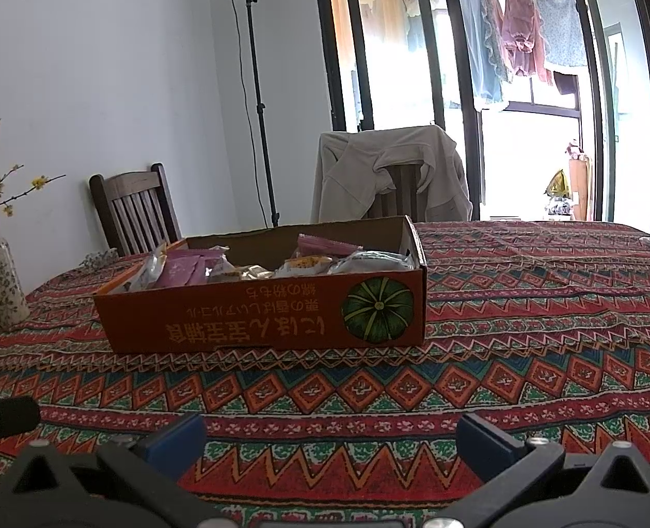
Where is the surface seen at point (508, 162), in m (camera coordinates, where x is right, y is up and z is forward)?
(1.710, 1.022, 3.272)

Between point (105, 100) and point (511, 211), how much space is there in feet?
11.414

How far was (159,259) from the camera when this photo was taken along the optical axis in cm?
37.3

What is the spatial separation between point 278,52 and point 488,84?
137.7 centimetres

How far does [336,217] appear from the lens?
4.347 feet

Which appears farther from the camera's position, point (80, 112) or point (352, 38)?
point (352, 38)

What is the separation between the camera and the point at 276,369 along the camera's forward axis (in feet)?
1.003

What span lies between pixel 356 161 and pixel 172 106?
0.814 m

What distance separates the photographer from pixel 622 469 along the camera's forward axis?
5.9 centimetres

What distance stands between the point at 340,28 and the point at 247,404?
219.8 cm

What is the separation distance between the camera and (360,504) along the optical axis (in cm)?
16.8

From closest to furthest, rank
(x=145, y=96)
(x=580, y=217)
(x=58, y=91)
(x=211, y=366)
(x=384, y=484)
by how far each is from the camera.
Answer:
(x=384, y=484), (x=211, y=366), (x=58, y=91), (x=145, y=96), (x=580, y=217)

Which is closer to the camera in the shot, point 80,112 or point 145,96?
point 80,112

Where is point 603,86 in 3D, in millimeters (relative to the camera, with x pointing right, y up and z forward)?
(1685, 1196, 1728)

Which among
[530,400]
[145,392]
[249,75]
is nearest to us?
[530,400]

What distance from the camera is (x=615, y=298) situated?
0.355 meters

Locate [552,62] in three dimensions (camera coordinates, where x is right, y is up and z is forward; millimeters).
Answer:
(1754, 1688, 2350)

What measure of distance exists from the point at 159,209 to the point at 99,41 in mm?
652

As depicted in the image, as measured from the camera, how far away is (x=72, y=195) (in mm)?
859

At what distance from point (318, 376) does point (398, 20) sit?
2.460 metres

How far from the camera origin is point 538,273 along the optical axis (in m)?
0.448

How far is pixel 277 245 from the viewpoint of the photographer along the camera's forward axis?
53.7 cm

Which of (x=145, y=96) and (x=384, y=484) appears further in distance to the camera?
(x=145, y=96)
